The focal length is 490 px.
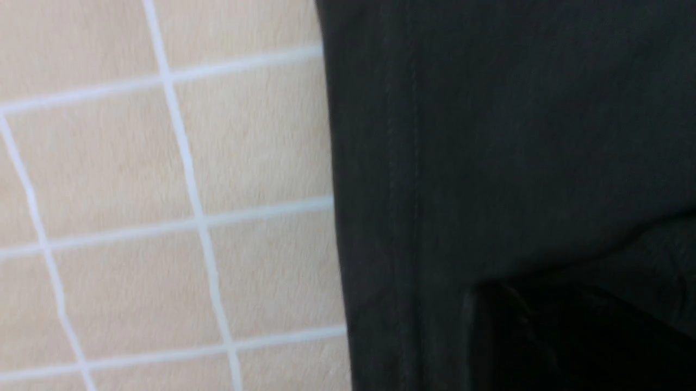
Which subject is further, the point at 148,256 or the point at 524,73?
the point at 148,256

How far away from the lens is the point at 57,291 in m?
0.149

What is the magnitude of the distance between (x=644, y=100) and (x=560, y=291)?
53 millimetres

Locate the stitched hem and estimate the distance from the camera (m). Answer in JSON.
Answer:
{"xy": [402, 163], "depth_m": 0.129}

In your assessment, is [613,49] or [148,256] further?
[148,256]

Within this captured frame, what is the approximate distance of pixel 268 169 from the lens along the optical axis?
0.449ft

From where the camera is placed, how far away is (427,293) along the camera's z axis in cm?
13.7

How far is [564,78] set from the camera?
12.2cm

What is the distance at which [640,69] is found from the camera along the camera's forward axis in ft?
0.400

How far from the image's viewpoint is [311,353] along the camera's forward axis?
150 millimetres

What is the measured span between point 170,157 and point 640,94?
0.407ft

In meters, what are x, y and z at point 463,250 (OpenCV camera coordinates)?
(0.031, 0.013, 0.133)

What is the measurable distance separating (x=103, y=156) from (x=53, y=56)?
0.095 feet

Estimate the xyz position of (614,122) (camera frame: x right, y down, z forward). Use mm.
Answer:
(67, -20, 125)

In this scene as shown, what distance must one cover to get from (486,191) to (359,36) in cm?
5.2

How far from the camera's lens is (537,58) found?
122 millimetres

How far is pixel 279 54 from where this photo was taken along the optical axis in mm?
129
